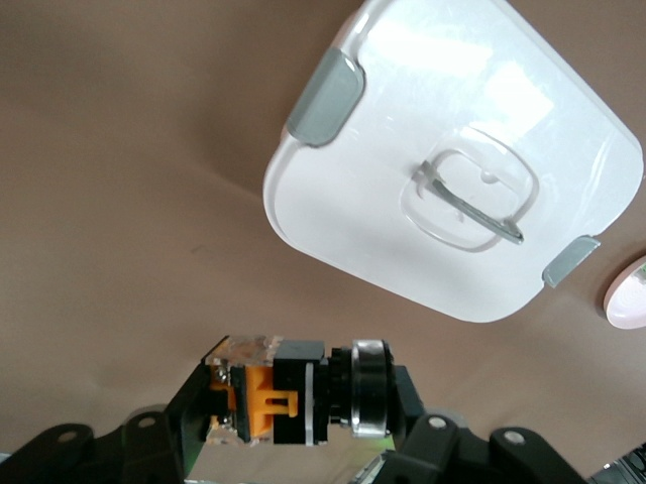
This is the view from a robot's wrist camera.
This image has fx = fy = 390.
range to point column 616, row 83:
476 millimetres
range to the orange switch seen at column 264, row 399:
132 millimetres
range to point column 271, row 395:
132 millimetres
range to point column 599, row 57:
454 millimetres
